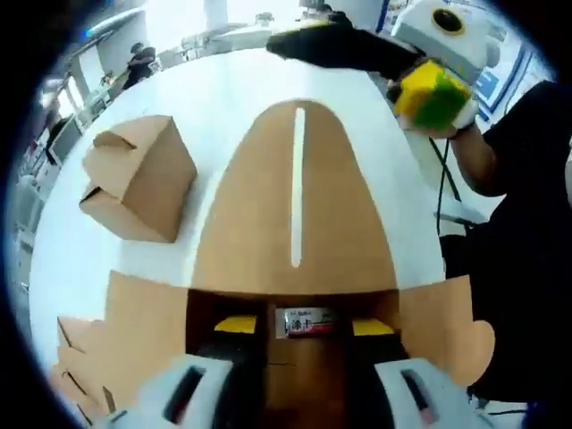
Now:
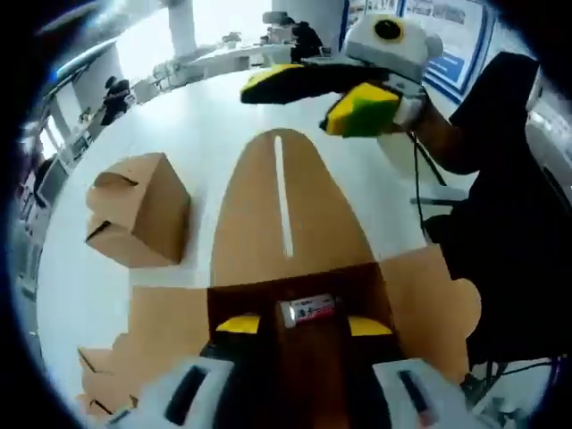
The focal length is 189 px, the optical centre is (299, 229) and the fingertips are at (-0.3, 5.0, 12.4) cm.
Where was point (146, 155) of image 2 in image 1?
[152, 117]
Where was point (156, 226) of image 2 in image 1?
[152, 198]
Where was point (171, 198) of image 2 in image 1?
[173, 169]
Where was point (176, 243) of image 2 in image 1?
[173, 220]
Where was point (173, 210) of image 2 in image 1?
[174, 182]
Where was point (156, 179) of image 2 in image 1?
[158, 145]
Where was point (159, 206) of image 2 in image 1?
[157, 175]
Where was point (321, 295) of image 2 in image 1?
[322, 308]
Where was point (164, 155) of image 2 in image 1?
[172, 119]
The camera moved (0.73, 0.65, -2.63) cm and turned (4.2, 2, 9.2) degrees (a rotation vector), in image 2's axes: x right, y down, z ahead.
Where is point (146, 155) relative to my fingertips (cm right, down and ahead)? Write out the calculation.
Same point in image 1: (152, 117)
Lens distortion: too large to triangulate
Depth by eye ≈ 13.6 cm
Right of the camera ≈ -16.1 cm
Down from the camera ≈ -7.8 cm
Offset = (right, down, depth) - fingertips = (-16.1, -7.8, 13.6) - (-0.3, 5.0, 12.4) = (-15.8, -12.8, 1.2) cm
Would the fingertips close on that exact spot? no
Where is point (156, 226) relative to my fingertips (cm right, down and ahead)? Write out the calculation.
Same point in image 1: (152, 198)
Lens distortion: too large to triangulate
Depth by eye ≈ 13.9 cm
Right of the camera ≈ -13.4 cm
Down from the camera ≈ -0.3 cm
Offset = (right, down, depth) - fingertips = (-13.4, -0.3, 13.9) - (-0.3, 5.0, 12.4) = (-13.1, -5.3, 1.5) cm
Would the fingertips close on that exact spot? no
